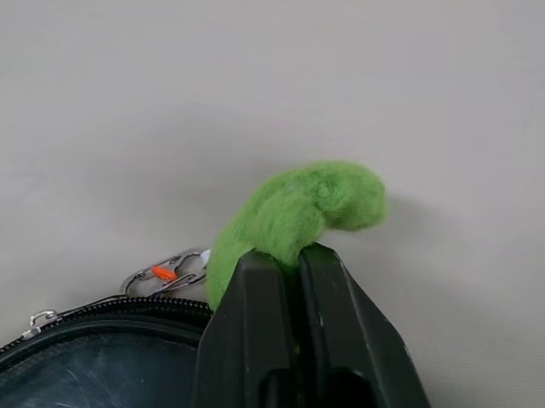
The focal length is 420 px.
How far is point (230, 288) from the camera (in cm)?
7.4
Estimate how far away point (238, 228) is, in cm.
9.8
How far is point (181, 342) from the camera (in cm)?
10.8
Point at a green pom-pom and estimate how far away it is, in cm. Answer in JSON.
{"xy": [304, 201], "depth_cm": 8.8}
